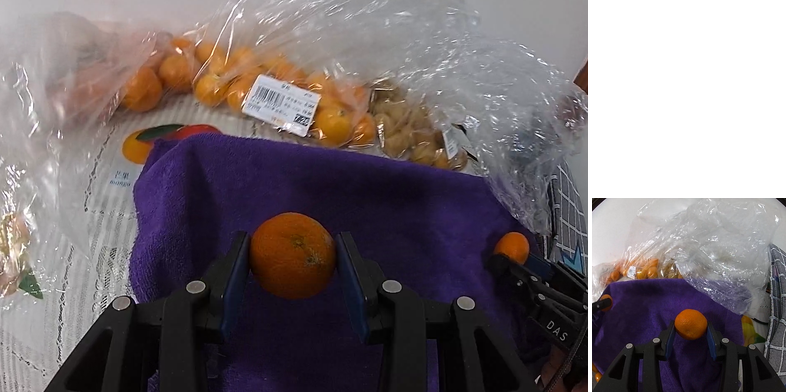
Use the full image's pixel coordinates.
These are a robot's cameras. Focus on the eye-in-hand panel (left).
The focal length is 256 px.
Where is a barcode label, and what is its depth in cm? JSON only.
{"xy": [282, 105], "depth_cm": 20.4}
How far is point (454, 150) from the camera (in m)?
0.214
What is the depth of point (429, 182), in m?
0.186
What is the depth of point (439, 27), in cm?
20.1
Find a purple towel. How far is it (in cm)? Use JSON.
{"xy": [380, 201], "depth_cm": 18.4}
